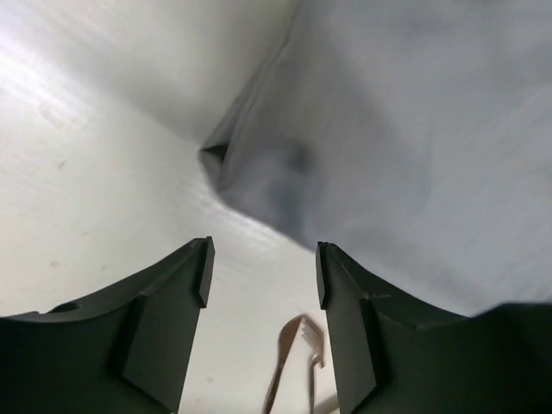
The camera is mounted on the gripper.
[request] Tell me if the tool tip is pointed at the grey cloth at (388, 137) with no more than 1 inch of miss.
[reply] No.
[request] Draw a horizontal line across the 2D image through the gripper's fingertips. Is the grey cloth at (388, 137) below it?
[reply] No.
